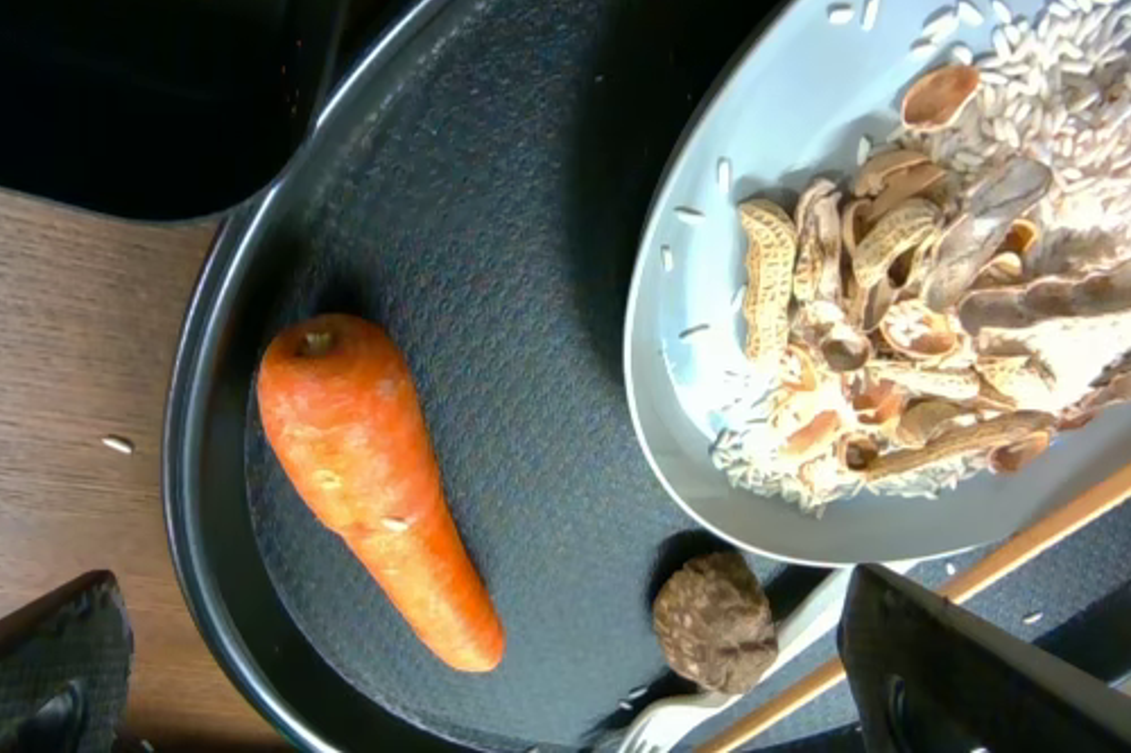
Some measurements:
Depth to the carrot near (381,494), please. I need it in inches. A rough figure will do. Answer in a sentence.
Measured from the camera, the carrot near (381,494) is 6 in away.
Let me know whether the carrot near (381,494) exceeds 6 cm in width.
no
